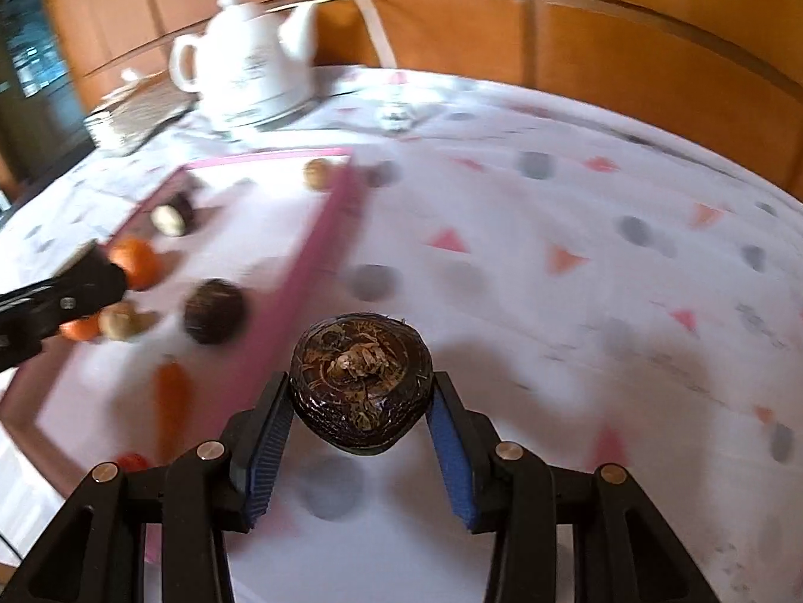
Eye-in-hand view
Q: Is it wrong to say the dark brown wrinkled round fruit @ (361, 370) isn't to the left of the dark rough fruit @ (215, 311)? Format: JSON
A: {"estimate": "no"}
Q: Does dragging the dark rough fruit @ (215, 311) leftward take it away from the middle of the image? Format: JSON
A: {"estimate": "yes"}
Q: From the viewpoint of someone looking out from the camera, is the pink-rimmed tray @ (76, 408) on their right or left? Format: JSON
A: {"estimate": "left"}
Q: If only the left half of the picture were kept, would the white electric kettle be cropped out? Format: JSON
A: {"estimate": "no"}
